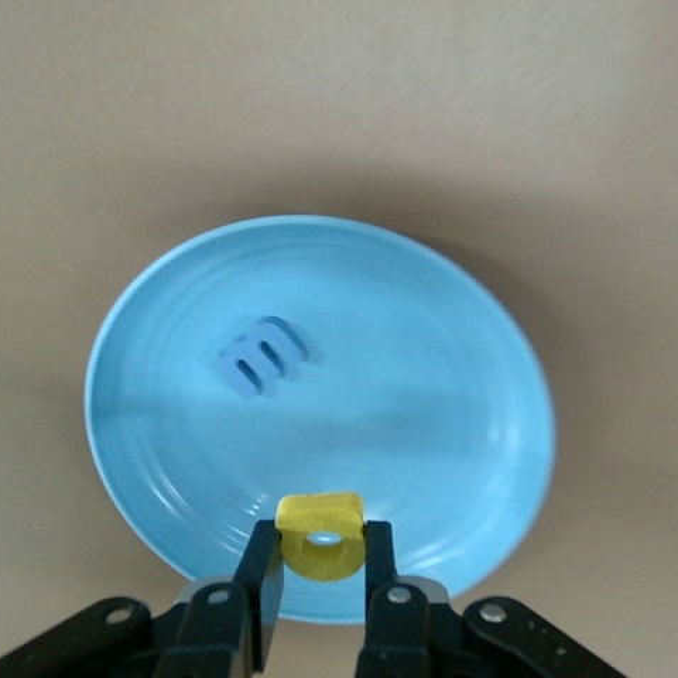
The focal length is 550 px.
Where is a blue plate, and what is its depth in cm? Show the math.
Location: (415, 408)
Edges: (86, 386), (551, 415)
Span in pixels = √((551 − 86)² + (415 − 386)²) = 466 px
True span ≈ 18.9 cm
Depth = focal length × true span ÷ span in pixels = 550 × 18.9 ÷ 466 = 22.3 cm
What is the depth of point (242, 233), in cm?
20.2
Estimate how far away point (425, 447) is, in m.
0.248
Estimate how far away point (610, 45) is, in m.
0.189
